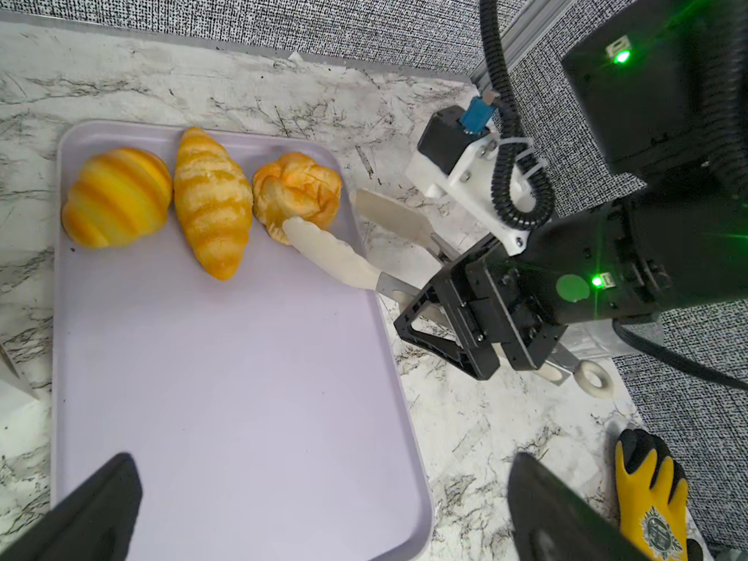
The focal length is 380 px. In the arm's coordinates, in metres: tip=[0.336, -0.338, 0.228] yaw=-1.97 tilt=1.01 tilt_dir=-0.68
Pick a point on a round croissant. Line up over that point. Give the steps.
Round croissant: at (298, 187)
Going straight down, the gripper lands at: (194, 473)
Error right in the image ≈ 0.057 m
Error up in the image ≈ 0.218 m
Image right, in the arm's axes = (cos(yaw), sin(yaw)) = (cos(-1.97), sin(-1.97)) = (-0.389, -0.921)
Image up, in the arm's axes = (-sin(yaw), cos(yaw)) = (0.921, -0.389)
Move = error right · image right + error up · image up = 0.057 · (-0.389, -0.921) + 0.218 · (0.921, -0.389) = (0.179, -0.137) m
New position = tip + move = (0.336, -0.338) + (0.179, -0.137) = (0.515, -0.475) m
Length of the move = √(0.179² + (-0.137)²) = 0.225 m
Lined up before moving (within 0.02 m)? 0.225 ≥ 0.02, so no
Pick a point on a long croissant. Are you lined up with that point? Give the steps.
Long croissant: at (211, 187)
Going straight down, the gripper lands at: (194, 473)
Error right in the image ≈ -0.020 m (as if seen from straight overhead; perspective puts the point's pixel right of the landing spot)
Error up in the image ≈ 0.194 m
Image right, in the arm's axes = (cos(yaw), sin(yaw)) = (cos(-1.97), sin(-1.97)) = (-0.389, -0.921)
Image up, in the arm's axes = (-sin(yaw), cos(yaw)) = (0.921, -0.389)
Move = error right · image right + error up · image up = -0.020 · (-0.389, -0.921) + 0.194 · (0.921, -0.389) = (0.186, -0.057) m
New position = tip + move = (0.336, -0.338) + (0.186, -0.057) = (0.522, -0.395) m
Length of the move = √(0.186² + (-0.057)²) = 0.195 m
Lined up (within 0.02 m)? 0.195 ≥ 0.02, so no
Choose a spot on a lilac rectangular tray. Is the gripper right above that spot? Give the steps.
Lilac rectangular tray: at (238, 380)
Going straight down, the gripper lands at: (194, 473)
Error right in the image ≈ 0.026 m
Error up in the image ≈ 0.062 m
Image right, in the arm's axes = (cos(yaw), sin(yaw)) = (cos(-1.97), sin(-1.97)) = (-0.389, -0.921)
Image up, in the arm's axes = (-sin(yaw), cos(yaw)) = (0.921, -0.389)
Move = error right · image right + error up · image up = 0.026 · (-0.389, -0.921) + 0.062 · (0.921, -0.389) = (0.047, -0.048) m
New position = tip + move = (0.336, -0.338) + (0.047, -0.048) = (0.383, -0.386) m
Length of the move = √(0.047² + (-0.048)²) = 0.067 m
Lined up (within 0.02 m)? 0.067 ≥ 0.02, so no
